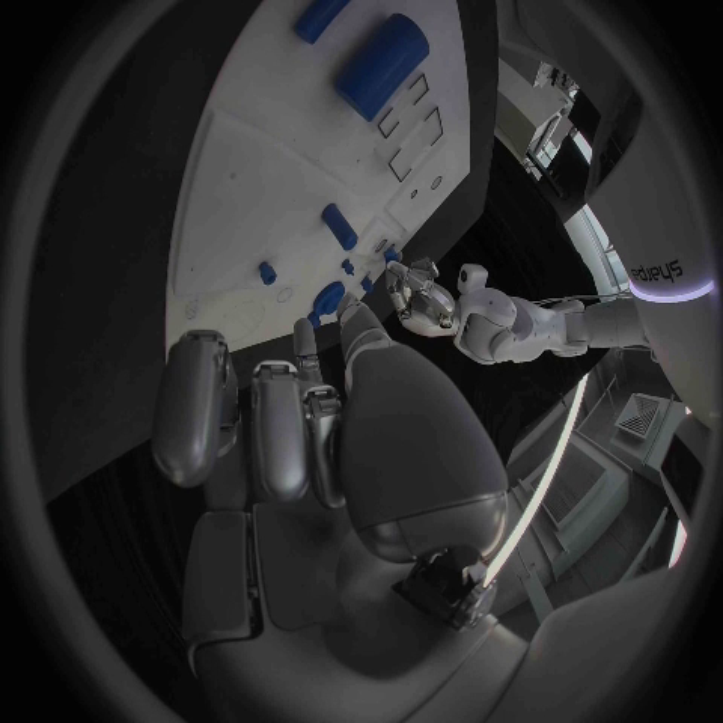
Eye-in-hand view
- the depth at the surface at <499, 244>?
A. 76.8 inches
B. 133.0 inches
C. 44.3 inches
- C
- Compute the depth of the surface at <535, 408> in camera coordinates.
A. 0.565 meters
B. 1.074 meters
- B
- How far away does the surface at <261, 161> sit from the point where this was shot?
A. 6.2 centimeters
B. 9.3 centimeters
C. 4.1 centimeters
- B
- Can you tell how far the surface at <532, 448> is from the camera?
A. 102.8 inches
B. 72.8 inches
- B
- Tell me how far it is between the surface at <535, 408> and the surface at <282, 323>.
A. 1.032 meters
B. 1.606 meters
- B
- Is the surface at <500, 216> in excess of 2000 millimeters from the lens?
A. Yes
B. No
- B
